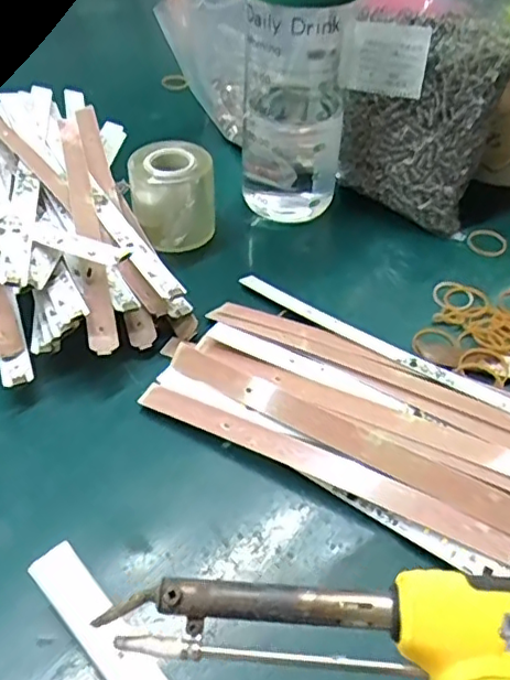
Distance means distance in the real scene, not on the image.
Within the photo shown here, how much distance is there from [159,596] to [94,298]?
22.9 cm

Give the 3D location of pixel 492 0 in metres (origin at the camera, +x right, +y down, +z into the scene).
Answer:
(0.189, -0.269, 0.500)

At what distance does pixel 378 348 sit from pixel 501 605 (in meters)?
0.22

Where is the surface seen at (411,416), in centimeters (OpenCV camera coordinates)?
(9.1, 4.4, 37.8)

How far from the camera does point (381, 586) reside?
0.33 metres

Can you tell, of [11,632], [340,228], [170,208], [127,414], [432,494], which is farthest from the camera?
[340,228]

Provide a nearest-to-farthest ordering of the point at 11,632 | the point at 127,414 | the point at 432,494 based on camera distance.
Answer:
the point at 11,632 < the point at 432,494 < the point at 127,414

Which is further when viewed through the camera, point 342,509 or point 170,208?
point 170,208

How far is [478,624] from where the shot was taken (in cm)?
22.3

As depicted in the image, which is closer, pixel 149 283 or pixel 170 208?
pixel 149 283

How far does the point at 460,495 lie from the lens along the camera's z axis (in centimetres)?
34.0

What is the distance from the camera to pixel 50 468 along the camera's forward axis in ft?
1.22

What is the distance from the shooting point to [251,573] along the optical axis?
0.33 meters

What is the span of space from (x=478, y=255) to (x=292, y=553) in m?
0.30

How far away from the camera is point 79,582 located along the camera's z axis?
0.30 meters

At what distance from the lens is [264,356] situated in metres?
0.42

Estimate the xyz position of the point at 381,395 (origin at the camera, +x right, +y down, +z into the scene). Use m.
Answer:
(0.076, 0.033, 0.392)

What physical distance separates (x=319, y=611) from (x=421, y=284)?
31.5 cm

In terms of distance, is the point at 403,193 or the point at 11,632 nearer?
the point at 11,632

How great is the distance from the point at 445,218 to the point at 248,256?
16.6 centimetres

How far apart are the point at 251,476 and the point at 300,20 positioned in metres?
0.30

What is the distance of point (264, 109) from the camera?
1.682 feet

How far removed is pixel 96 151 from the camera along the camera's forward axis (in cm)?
54.9
